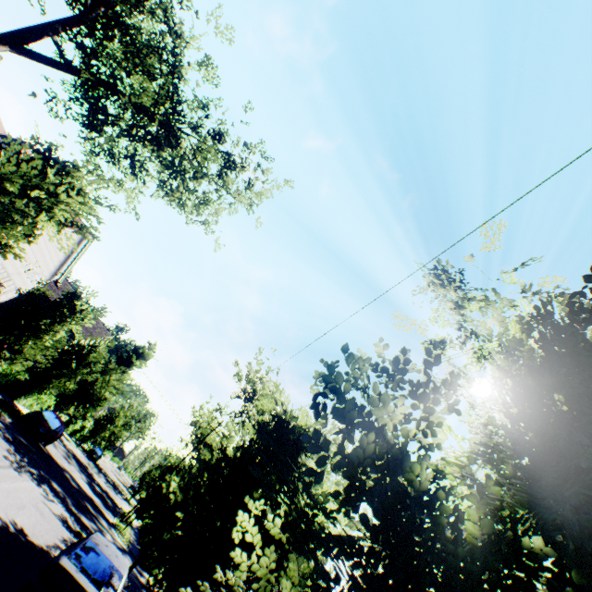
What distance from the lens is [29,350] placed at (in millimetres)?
14070

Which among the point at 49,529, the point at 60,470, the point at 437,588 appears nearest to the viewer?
the point at 437,588

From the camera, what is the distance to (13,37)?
1088cm

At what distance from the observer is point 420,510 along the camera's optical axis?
1.27 meters

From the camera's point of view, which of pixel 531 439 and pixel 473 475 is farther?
pixel 531 439

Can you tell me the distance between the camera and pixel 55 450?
2381cm

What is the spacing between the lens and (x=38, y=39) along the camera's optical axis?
1162 centimetres

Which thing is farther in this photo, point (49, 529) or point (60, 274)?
point (60, 274)

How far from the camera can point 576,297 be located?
266 inches

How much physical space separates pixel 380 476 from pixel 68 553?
9.35 meters

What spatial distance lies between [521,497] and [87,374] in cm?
2501

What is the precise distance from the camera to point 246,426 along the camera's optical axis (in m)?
8.52

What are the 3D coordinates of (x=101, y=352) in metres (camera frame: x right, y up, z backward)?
(-13.67, -3.99, -20.78)

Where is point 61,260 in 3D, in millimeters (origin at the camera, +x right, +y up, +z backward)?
(-24607, 3737, -31062)

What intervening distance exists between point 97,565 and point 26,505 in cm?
663

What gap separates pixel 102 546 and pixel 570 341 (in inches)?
425

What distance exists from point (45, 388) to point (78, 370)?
6.20ft

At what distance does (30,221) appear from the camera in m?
7.96

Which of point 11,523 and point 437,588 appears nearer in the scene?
point 437,588

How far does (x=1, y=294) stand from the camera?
28.9 m

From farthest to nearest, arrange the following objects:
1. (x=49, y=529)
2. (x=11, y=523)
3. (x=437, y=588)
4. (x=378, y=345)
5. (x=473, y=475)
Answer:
1. (x=49, y=529)
2. (x=11, y=523)
3. (x=378, y=345)
4. (x=437, y=588)
5. (x=473, y=475)

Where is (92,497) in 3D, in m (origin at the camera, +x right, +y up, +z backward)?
(-16.46, -16.31, -24.00)

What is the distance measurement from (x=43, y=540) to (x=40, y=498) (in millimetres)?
3580
